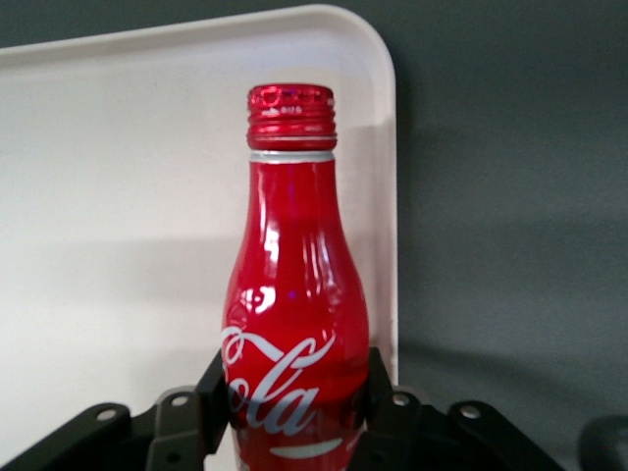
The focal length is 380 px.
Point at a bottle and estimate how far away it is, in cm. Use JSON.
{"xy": [295, 321], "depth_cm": 10.9}
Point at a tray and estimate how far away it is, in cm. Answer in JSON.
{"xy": [125, 151], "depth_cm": 20.6}
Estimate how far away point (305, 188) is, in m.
0.111
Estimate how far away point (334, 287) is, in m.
0.113
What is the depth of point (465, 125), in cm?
17.5
